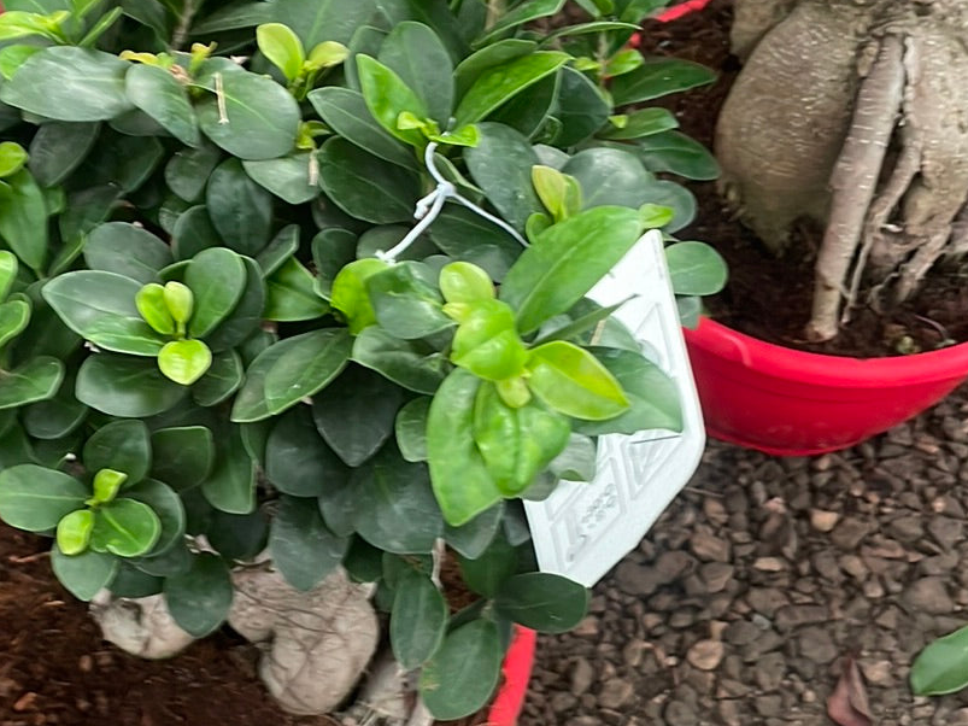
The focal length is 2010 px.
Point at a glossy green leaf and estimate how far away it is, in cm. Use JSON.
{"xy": [291, 372], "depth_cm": 54.7}
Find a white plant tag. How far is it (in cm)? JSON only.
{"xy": [627, 458], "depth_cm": 61.7}
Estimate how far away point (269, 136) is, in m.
0.563
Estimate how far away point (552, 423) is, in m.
0.498
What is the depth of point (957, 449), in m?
0.935
